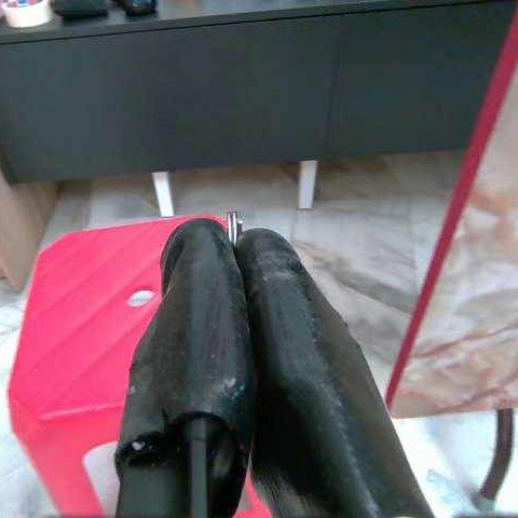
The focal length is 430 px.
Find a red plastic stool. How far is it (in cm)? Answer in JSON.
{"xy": [97, 336], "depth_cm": 44.5}
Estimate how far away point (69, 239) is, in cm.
56.6
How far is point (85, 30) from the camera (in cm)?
85.2
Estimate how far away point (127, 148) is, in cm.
102.8
